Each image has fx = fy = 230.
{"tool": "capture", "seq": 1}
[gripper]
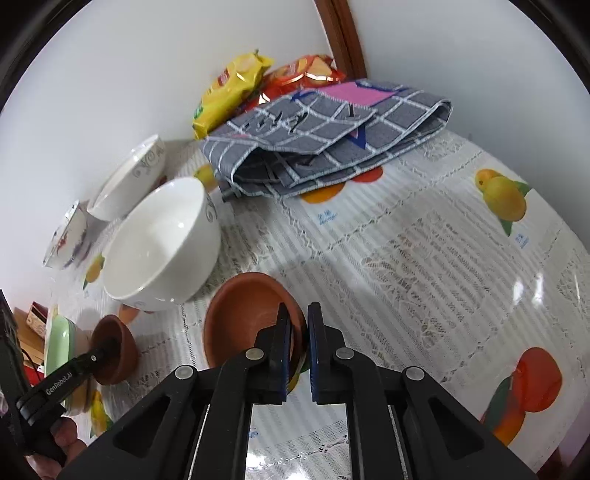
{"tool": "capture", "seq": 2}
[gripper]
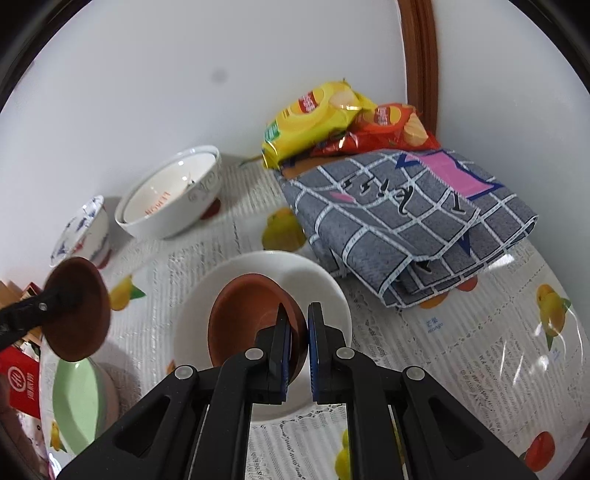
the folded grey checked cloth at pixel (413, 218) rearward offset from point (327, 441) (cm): 8.1
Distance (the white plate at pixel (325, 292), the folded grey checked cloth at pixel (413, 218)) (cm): 12.8
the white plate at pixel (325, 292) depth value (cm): 15.0
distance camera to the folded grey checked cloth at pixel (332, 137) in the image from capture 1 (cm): 19.8
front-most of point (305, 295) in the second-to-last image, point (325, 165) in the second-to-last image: point (305, 295) in the second-to-last image
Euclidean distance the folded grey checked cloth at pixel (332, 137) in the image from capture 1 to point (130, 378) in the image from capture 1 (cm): 30.8
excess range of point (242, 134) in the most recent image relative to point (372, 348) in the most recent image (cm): 21.6
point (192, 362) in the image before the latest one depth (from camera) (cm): 14.7
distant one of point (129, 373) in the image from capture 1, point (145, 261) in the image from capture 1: point (145, 261) in the image from capture 1
